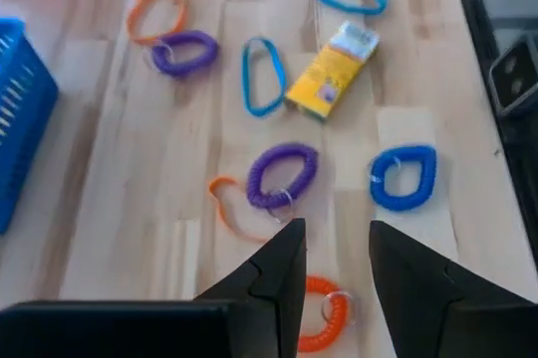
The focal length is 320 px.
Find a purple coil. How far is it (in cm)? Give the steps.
Position in the image: (263, 200)
Endpoints: (249, 176), (314, 176)
Size in the image = 314 - 249 = 65 px
True size ≈ 4.5 cm
Depth = focal length · true size / size in the image = 320 · 4.5 / 65 = 22.2 cm
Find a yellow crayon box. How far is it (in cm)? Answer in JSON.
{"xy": [315, 93], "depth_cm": 24.7}
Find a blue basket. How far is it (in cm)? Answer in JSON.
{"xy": [20, 83], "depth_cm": 21.8}
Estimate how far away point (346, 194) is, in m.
0.233
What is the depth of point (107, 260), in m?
0.216
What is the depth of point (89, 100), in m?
0.260
